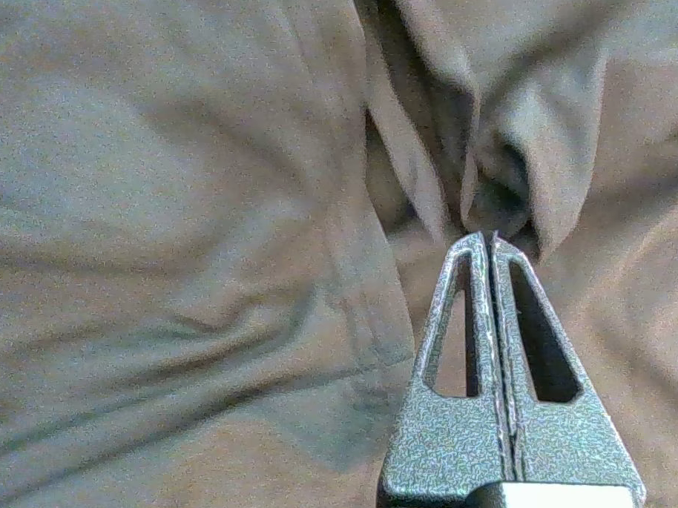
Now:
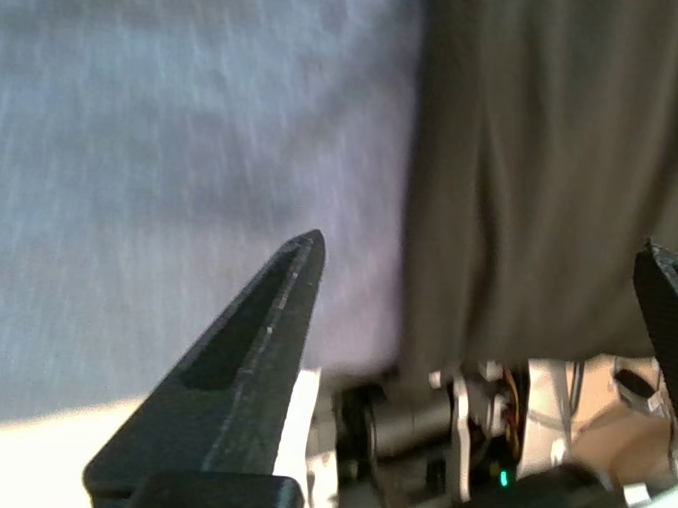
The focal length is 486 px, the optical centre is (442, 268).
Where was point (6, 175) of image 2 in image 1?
out of view
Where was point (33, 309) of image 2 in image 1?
out of view
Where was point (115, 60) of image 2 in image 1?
out of view
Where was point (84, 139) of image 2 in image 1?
out of view
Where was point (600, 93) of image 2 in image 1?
out of view
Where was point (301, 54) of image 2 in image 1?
out of view
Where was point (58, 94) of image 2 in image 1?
out of view
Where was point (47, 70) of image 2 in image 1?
out of view
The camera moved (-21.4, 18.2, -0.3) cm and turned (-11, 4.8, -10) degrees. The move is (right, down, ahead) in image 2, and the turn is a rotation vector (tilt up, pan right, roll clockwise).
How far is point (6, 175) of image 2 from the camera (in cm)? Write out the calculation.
In image 1: out of view, so can't triangulate
Estimated depth ≈ 10.3 cm
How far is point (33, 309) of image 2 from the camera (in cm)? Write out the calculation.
In image 1: out of view, so can't triangulate
Estimated depth ≈ 12.1 cm
